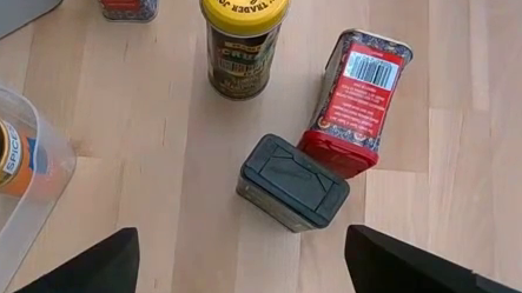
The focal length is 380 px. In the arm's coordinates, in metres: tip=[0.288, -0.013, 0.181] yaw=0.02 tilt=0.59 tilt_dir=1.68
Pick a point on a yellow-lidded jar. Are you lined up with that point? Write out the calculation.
Yellow-lidded jar: at (244, 27)
Going straight down, the gripper lands at: (233, 258)
Error right in the image ~ 0.006 m
Error up in the image ~ 0.119 m
Image right, in the arm's axes = (cos(yaw), sin(yaw)) = (cos(0.02), sin(0.02)) = (1.000, 0.020)
Image up, in the arm's axes = (-sin(yaw), cos(yaw)) = (-0.020, 1.000)
Move = error right * image right + error up * image up = 0.006 * (1.000, 0.020) + 0.119 * (-0.020, 1.000) = (0.004, 0.119) m
New position = tip + move = (0.288, -0.013) + (0.004, 0.119) = (0.292, 0.106) m
Length of the move = sqrt(0.004**2 + 0.119**2) = 0.119 m
Lined up (within 0.02 m)? 0.119 >= 0.02, so no
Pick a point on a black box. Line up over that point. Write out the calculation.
Black box: at (292, 182)
Going straight down, the gripper lands at: (233, 258)
Error right in the image ~ 0.033 m
Error up in the image ~ 0.039 m
Image right, in the arm's axes = (cos(yaw), sin(yaw)) = (cos(0.02), sin(0.02)) = (1.000, 0.020)
Image up, in the arm's axes = (-sin(yaw), cos(yaw)) = (-0.020, 1.000)
Move = error right * image right + error up * image up = 0.033 * (1.000, 0.020) + 0.039 * (-0.020, 1.000) = (0.032, 0.040) m
New position = tip + move = (0.288, -0.013) + (0.032, 0.040) = (0.320, 0.027) m
Length of the move = sqrt(0.032**2 + 0.040**2) = 0.051 m
Lined up already (within 0.02 m)? 0.051 >= 0.02, so no
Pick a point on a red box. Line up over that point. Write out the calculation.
Red box: at (356, 92)
Going straight down, the gripper lands at: (233, 258)
Error right in the image ~ 0.076 m
Error up in the image ~ 0.099 m
Image right, in the arm's axes = (cos(yaw), sin(yaw)) = (cos(0.02), sin(0.02)) = (1.000, 0.020)
Image up, in the arm's axes = (-sin(yaw), cos(yaw)) = (-0.020, 1.000)
Move = error right * image right + error up * image up = 0.076 * (1.000, 0.020) + 0.099 * (-0.020, 1.000) = (0.074, 0.101) m
New position = tip + move = (0.288, -0.013) + (0.074, 0.101) = (0.362, 0.088) m
Length of the move = sqrt(0.074**2 + 0.101**2) = 0.125 m
Lined up already (within 0.02 m)? 0.125 >= 0.02, so no
